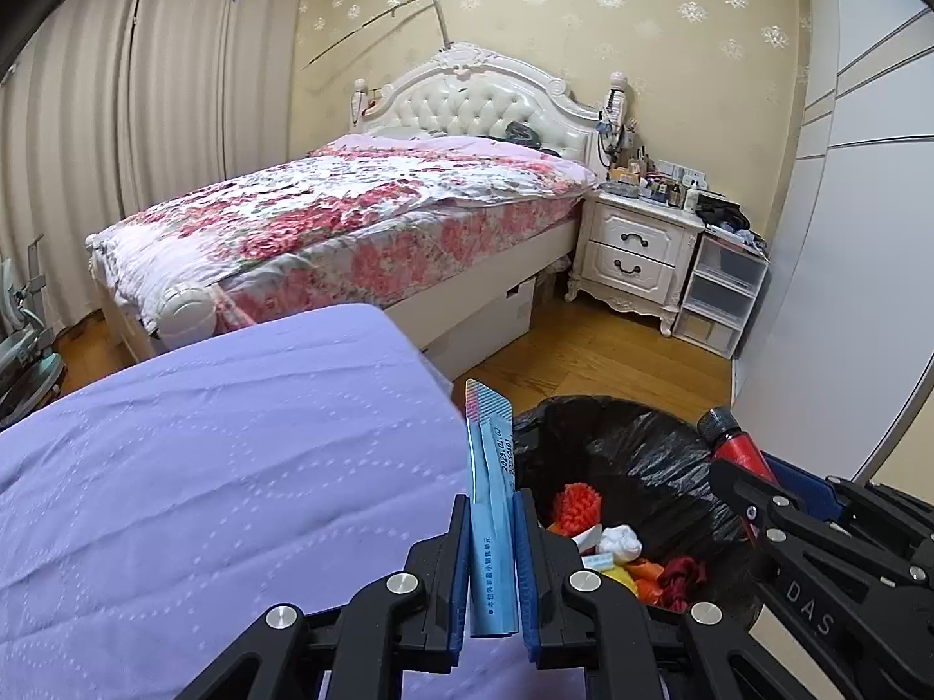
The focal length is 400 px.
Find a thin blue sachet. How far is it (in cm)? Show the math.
Pixel: (487, 492)
Opposite edges: (470, 509), (512, 507)
Size in pixels = √((512 - 470)² + (509 - 507)²) = 42 px
True size ≈ 1.3 cm
Distance = focal length × true size / size in pixels = 400 × 1.3 / 42 = 12.4 cm
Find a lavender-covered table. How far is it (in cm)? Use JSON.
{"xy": [197, 492], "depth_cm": 18.3}
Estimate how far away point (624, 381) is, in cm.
138.9
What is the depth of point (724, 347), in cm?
160.1
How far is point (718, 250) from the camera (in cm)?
140.0
